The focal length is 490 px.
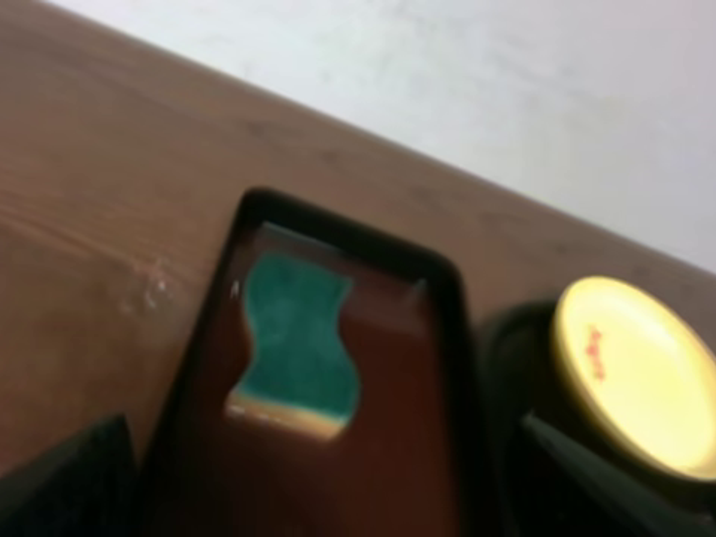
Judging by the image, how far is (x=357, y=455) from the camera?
0.279 metres

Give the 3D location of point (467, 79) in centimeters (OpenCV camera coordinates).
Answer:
(12.5, -21.8, 56.9)

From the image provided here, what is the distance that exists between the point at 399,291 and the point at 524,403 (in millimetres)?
127

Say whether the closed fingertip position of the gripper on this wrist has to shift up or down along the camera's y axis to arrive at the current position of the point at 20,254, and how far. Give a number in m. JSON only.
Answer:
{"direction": "up", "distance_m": 0.043}

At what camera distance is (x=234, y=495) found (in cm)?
23.4

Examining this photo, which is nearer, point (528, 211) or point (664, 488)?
point (664, 488)

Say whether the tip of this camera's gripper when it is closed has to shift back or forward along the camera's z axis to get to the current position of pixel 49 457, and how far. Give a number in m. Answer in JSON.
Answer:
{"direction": "back", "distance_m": 0.026}

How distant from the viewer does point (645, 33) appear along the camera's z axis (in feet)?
1.799

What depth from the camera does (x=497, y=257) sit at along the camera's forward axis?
526mm

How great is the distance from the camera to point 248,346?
27.9 centimetres

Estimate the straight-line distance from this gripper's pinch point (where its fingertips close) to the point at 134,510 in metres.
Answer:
0.164

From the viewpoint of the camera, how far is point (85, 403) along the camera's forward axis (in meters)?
0.239

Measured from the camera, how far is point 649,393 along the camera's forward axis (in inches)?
17.09

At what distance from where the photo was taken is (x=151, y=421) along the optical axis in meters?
0.248

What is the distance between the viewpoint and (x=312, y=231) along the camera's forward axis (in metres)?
0.386

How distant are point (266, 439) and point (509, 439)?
0.176 metres

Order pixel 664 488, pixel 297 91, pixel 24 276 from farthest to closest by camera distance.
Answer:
pixel 297 91 > pixel 664 488 > pixel 24 276

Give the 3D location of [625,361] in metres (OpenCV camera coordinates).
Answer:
(0.237, 0.083, 0.448)

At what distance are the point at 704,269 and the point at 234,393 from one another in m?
0.810

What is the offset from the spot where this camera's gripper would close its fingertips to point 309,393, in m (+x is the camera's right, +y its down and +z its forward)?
(-0.019, 0.035, 0.173)

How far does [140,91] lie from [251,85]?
139 mm

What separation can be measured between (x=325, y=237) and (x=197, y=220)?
4.02 inches

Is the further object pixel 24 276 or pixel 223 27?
pixel 223 27

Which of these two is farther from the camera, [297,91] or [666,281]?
[666,281]

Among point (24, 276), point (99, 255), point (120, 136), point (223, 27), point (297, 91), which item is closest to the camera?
point (24, 276)

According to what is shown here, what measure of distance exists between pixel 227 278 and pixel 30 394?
13.5 centimetres

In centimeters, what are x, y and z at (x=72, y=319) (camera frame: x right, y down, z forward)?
(-16.6, 3.0, 26.7)
